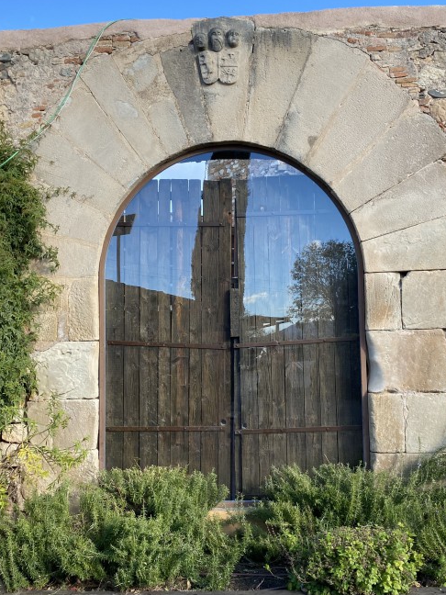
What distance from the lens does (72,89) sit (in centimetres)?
470

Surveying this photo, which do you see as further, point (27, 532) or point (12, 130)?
point (12, 130)

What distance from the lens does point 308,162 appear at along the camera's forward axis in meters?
4.58

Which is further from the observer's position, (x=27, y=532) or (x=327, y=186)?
(x=327, y=186)

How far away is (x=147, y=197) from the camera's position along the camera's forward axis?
190 inches

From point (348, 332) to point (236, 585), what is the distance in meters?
1.78

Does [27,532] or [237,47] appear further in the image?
[237,47]

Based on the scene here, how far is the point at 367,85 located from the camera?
457cm

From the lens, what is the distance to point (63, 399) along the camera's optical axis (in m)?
4.48

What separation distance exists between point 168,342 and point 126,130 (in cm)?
146

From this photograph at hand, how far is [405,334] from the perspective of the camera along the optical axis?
4.38 m

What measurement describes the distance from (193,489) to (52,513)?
2.81ft

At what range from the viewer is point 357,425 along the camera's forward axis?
4565 mm

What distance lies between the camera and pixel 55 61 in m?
4.76

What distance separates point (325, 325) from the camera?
4.68 m

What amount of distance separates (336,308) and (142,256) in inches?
54.3

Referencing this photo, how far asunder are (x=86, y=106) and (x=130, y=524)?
274 centimetres

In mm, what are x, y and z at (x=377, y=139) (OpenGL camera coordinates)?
(1012, 1035, -4536)

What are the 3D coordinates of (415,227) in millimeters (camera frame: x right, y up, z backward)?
(1233, 450, -4433)

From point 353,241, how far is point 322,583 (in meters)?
2.20

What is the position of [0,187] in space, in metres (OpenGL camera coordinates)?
(-1.44, 0.71, -4.49)
